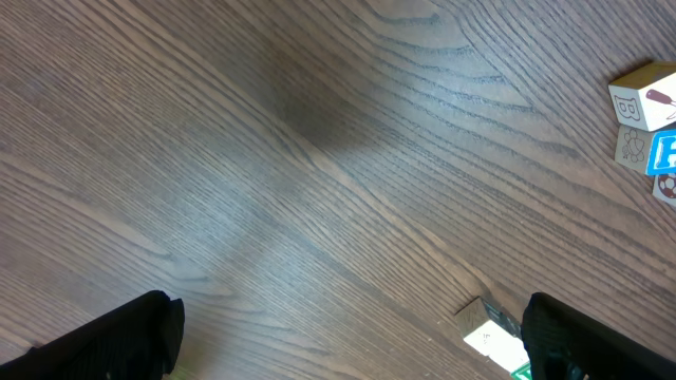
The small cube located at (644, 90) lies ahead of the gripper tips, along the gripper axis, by 14.1 cm.
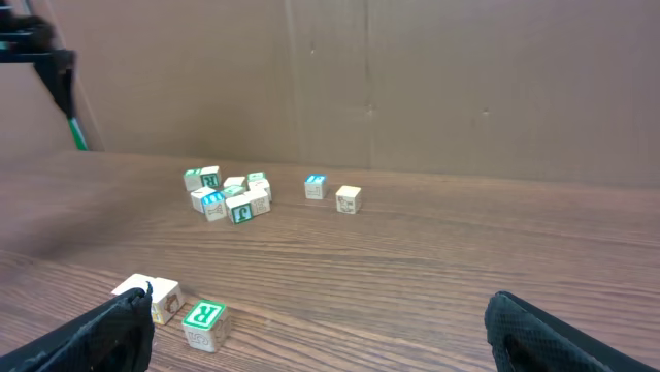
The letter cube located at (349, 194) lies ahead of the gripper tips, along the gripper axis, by 37.2 cm.
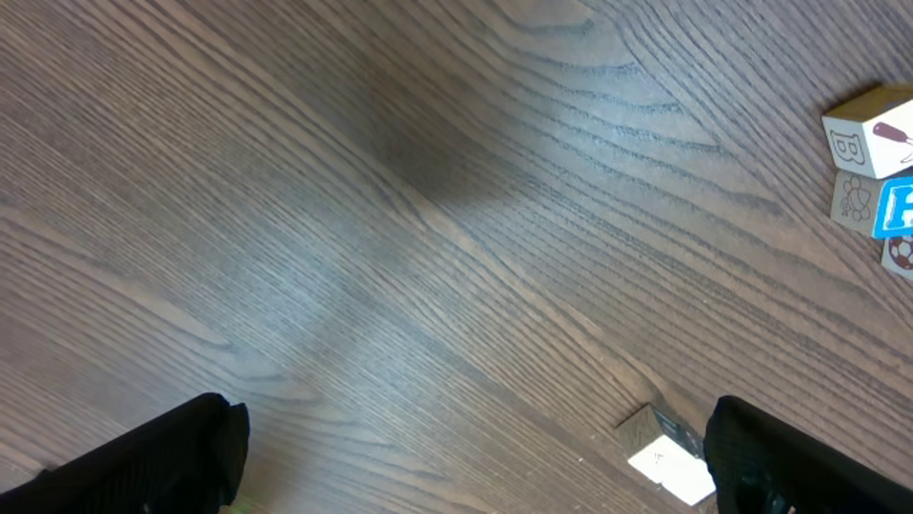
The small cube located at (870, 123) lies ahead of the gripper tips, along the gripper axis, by 14.1 cm.
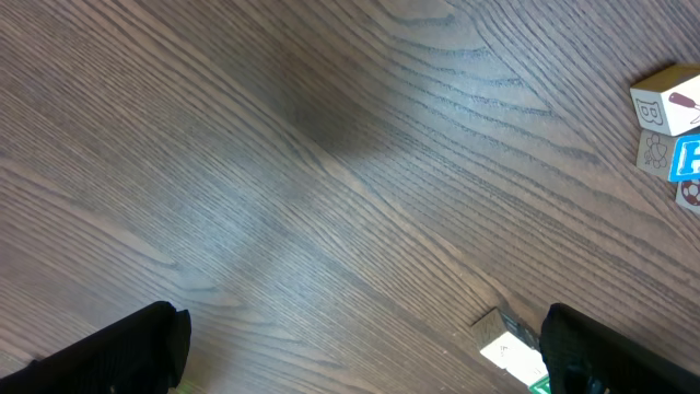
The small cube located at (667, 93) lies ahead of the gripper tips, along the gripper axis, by 14.2 cm.
